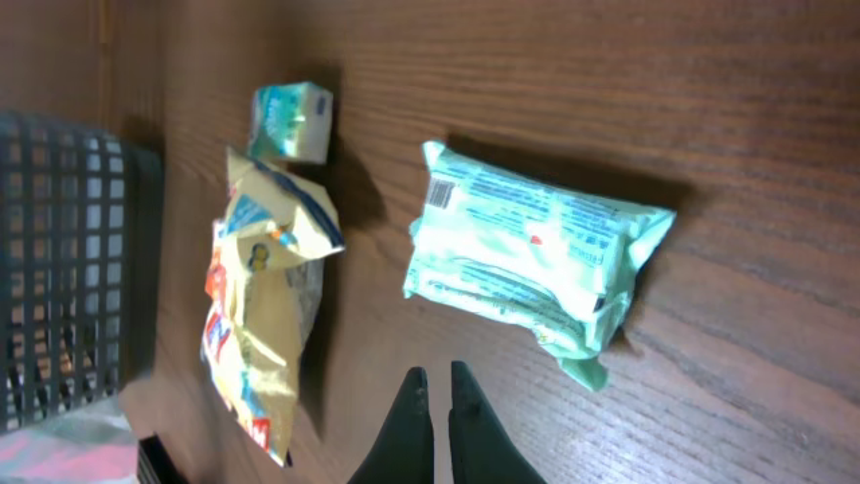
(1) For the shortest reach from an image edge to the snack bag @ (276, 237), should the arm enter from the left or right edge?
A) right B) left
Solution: B
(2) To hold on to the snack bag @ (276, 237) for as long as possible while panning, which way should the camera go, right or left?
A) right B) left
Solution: B
